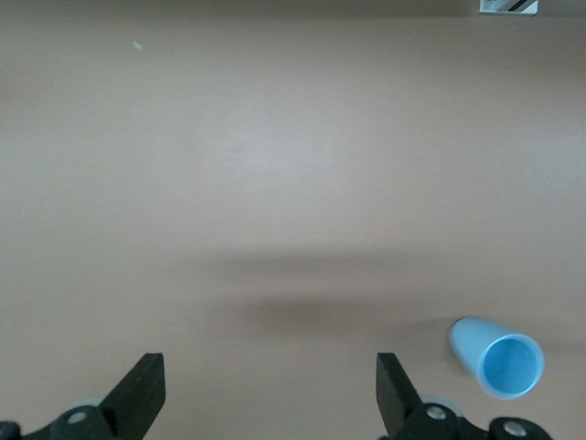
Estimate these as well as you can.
Tell me how far into the scene point (52,312) sits, measured from the camera. Reply in plain English.
The distance between the lens and point (52,312) is 0.512 meters.

Tell me the distance from the viewpoint to point (267,400). Reply in plain English.
The distance from the camera to point (267,400) is 0.533 meters.

Guess how far point (441,78) is from the lens. Reply in plain English.
From the viewpoint of this photo, point (441,78) is 0.506 meters away.

How far is point (52,312) located from point (441,78)? Reply in plain English.
The estimated distance from point (441,78) to point (52,312) is 0.645 meters.

please estimate depth for point (389,53)
Reply in plain English.
The range from the camera to point (389,53) is 0.500 meters.

Where along the depth axis is point (504,20), counting from the camera? Reply in plain English.
Point (504,20) has a depth from the camera of 0.502 meters.

What distance is point (367,212) from the camera at? Reply in plain English.
Seen from the camera, point (367,212) lies at a depth of 0.517 meters.

Say the depth of point (338,16). Reply in plain English.
Looking through the camera, point (338,16) is about 0.494 meters away.

